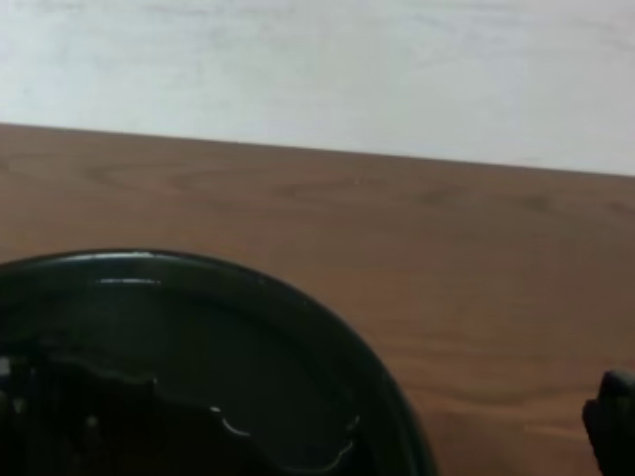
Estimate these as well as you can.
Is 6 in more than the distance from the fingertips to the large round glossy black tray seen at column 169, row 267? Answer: No.
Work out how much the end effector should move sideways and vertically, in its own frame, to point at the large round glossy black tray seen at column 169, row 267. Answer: Left: 3.3 in and down: 4.8 in.
